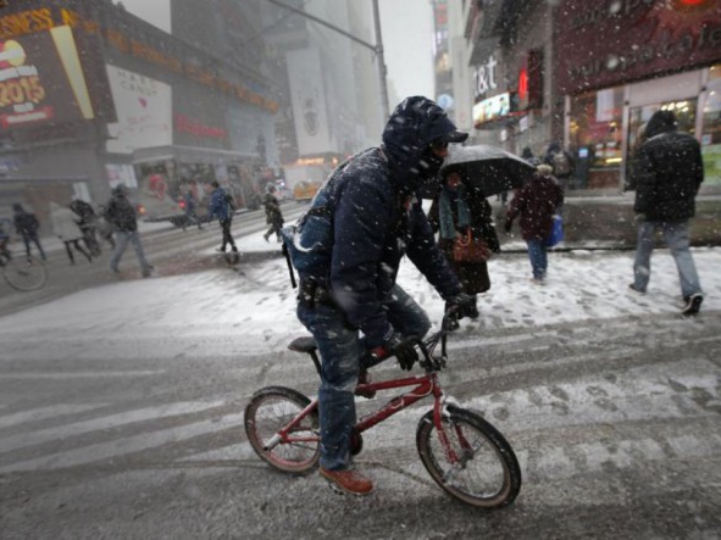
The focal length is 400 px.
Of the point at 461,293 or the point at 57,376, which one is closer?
the point at 461,293

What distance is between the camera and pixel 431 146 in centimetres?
199

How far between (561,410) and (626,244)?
5.97 m

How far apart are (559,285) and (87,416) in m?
6.06

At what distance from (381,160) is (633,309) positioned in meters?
4.40

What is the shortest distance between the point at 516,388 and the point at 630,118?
15.3 metres

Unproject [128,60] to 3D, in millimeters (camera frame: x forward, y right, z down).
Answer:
(33132, -18862, -17134)

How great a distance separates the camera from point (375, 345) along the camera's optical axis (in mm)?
2051

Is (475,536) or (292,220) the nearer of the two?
(475,536)

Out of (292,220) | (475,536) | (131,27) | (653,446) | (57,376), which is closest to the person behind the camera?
(475,536)

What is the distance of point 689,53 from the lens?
40.3ft

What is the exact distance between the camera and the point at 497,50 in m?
26.1

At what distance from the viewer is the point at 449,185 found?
14.5ft

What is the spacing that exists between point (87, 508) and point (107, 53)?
122 ft

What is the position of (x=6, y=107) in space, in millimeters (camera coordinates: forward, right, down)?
(28996, -24920, -11456)

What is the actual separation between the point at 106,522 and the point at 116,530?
0.14 metres

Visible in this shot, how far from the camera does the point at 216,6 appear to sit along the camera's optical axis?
55342 mm

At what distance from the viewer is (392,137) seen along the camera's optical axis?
6.44ft

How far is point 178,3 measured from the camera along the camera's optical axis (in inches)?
1816

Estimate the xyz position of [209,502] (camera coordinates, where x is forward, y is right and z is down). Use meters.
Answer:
(2.63, -0.98, 1.53)

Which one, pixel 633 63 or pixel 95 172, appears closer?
pixel 633 63

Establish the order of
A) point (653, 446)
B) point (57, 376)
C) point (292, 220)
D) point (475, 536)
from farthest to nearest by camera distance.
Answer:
point (292, 220) > point (57, 376) > point (653, 446) > point (475, 536)

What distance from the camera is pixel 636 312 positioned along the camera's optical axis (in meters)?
4.67
